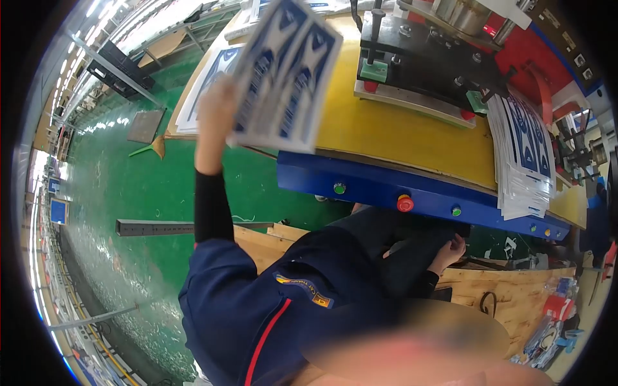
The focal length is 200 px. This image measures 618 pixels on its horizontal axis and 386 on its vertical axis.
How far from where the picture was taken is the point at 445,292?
574 mm

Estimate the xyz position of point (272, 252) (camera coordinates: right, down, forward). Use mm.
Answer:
(-174, 201, 667)

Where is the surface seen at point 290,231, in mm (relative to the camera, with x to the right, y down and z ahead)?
(-189, 223, 1202)

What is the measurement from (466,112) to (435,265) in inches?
16.17

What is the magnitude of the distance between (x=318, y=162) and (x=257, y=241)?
0.396m

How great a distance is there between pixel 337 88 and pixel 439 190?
336 millimetres

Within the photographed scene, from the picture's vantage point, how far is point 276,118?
0.382 m

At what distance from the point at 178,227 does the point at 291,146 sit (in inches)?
14.48

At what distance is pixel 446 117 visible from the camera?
35.8 cm

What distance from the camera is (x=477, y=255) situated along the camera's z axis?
4.126 feet

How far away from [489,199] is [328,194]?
44.3 centimetres

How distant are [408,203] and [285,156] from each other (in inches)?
11.88

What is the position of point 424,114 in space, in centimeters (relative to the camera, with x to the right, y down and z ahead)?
(23.0, -18.3, 37.4)

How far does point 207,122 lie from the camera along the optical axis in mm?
238

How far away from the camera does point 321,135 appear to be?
1.354 ft

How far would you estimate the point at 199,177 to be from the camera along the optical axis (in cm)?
29.3

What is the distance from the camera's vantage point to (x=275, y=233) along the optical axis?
1229mm

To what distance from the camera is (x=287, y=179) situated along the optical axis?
1.524 feet
